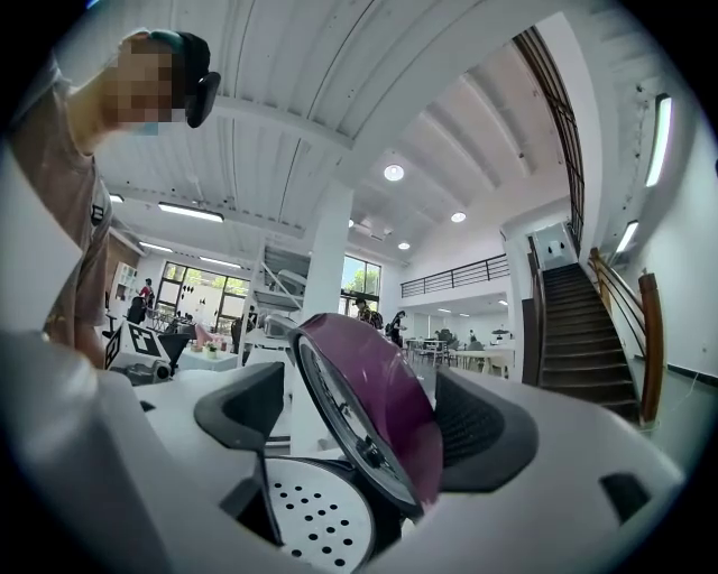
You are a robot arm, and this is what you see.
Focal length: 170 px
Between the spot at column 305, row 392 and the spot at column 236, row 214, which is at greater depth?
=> the spot at column 236, row 214
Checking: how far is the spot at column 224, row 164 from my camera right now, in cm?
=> 152 centimetres
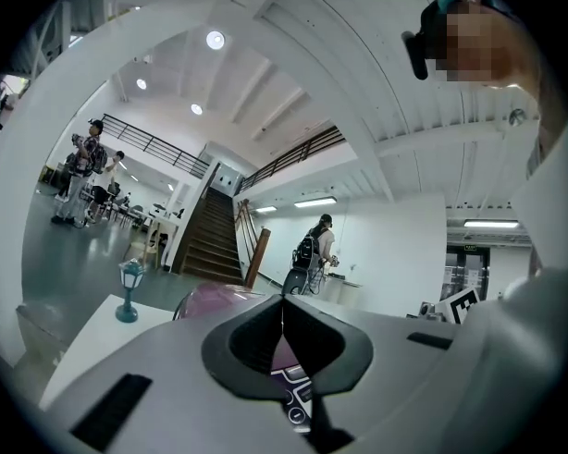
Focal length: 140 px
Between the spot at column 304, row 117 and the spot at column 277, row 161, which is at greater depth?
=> the spot at column 304, row 117
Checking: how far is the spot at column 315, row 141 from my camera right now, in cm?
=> 295 centimetres
